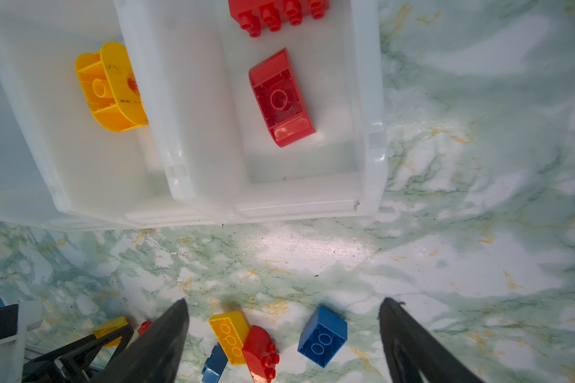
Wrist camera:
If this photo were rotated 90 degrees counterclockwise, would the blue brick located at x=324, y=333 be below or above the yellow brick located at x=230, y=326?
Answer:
above
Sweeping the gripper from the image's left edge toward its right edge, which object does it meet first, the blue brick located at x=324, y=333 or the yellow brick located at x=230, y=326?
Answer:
the yellow brick
